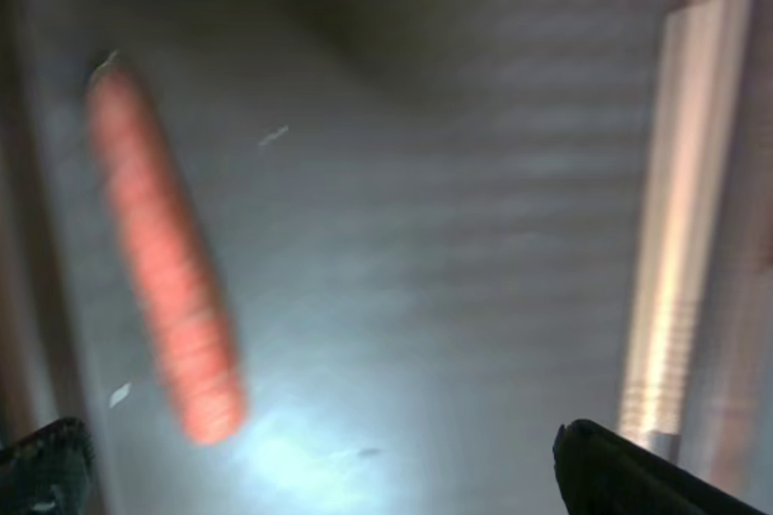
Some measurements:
whats the distance to the carrot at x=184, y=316 from the gripper fingers
Roughly is fine. 9 centimetres
